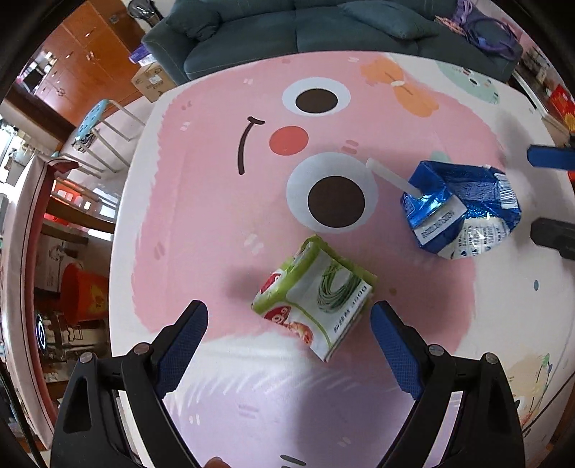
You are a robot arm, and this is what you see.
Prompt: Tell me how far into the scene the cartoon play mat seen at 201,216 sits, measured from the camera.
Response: 17.1 cm

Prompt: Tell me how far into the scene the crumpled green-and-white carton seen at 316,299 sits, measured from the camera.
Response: 12.2 cm

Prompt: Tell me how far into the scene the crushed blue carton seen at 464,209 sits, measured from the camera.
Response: 10.0 cm

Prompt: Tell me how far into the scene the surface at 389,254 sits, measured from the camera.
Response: 13.8 cm

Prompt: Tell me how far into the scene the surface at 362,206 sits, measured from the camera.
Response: 14.9 cm

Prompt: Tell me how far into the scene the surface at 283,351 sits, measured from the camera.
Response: 13.6 cm

